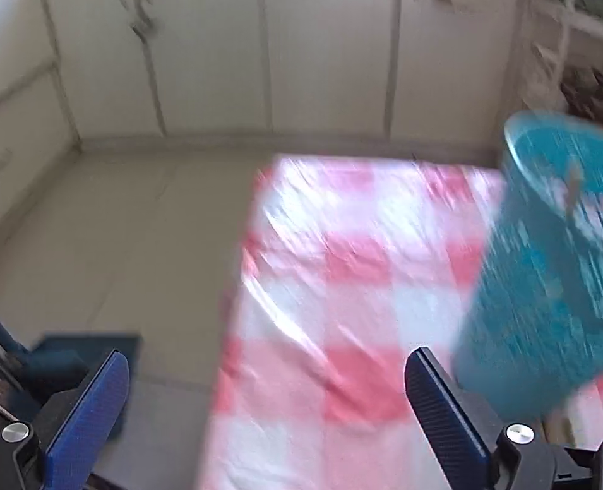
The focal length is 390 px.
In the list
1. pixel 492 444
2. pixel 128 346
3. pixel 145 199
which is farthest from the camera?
pixel 145 199

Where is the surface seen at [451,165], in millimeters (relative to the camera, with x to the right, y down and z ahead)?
(507, -263, 1217)

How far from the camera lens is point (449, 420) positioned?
0.279ft

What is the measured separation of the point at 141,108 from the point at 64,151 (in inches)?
13.65

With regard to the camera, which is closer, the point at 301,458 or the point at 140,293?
the point at 301,458

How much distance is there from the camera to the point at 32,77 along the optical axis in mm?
922

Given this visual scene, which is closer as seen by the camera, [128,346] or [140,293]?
[128,346]

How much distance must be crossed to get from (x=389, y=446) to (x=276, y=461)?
6.8 cm

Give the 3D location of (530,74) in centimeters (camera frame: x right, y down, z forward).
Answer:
(64.3, -46.5, 86.1)

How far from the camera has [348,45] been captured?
97.9cm

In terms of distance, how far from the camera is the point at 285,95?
1.106 metres

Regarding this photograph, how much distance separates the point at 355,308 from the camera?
28.3 cm

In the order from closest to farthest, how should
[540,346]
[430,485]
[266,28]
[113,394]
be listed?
1. [113,394]
2. [540,346]
3. [430,485]
4. [266,28]

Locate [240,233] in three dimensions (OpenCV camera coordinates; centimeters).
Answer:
(-15.3, -2.8, 97.2)

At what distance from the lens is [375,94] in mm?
1075

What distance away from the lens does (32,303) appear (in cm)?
78.9

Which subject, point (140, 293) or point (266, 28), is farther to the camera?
point (266, 28)

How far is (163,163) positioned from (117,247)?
396mm

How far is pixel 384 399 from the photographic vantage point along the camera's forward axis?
0.231m

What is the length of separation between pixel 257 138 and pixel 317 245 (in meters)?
0.976

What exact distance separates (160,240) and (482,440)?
0.969 metres

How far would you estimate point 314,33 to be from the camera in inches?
37.84

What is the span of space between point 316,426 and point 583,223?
0.593 ft
